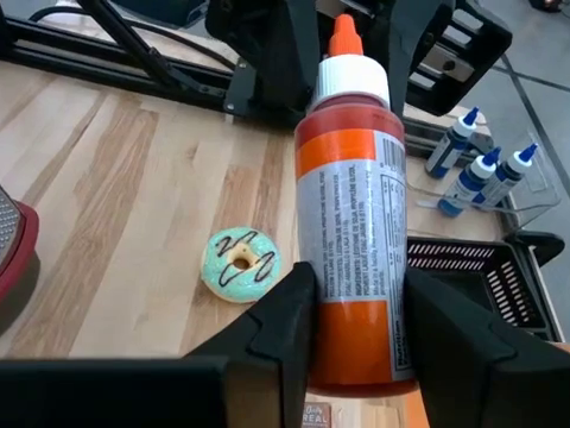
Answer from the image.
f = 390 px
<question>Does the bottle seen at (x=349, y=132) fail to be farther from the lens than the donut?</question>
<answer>Yes.</answer>
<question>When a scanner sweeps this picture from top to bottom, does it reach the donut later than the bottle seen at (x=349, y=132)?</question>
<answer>Yes.</answer>
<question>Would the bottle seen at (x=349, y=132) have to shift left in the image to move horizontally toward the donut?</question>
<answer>Yes.</answer>
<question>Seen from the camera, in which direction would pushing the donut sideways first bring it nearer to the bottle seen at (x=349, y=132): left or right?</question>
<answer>Right.</answer>
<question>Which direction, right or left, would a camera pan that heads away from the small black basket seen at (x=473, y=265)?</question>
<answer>Left.</answer>
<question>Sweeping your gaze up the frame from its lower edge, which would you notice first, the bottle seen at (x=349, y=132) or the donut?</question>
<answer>The donut.</answer>
